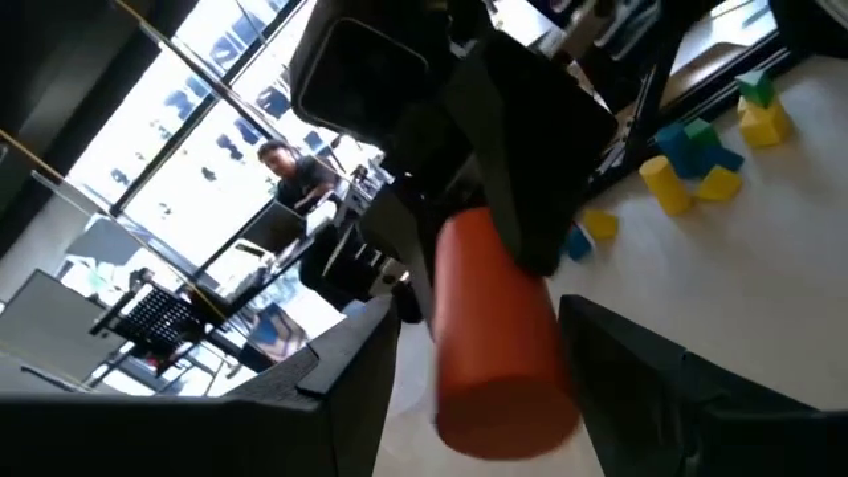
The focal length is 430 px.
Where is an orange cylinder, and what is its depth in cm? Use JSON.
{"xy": [508, 415], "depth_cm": 7.9}
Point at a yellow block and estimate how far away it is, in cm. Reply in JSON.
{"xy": [667, 187], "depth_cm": 44.4}
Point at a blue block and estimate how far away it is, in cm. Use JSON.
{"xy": [717, 157], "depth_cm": 45.1}
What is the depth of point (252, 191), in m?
3.483
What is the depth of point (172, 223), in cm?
350.6
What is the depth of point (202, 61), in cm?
311.8
